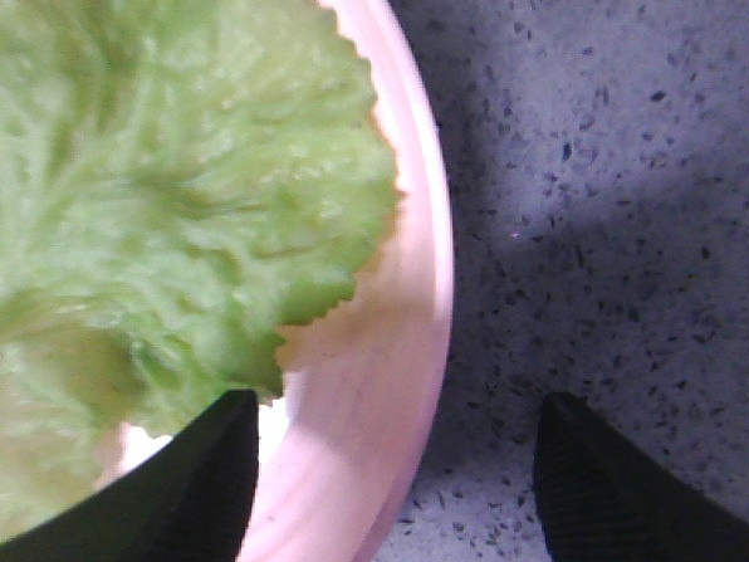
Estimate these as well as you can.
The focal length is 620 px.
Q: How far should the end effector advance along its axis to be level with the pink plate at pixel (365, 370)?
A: 11 mm
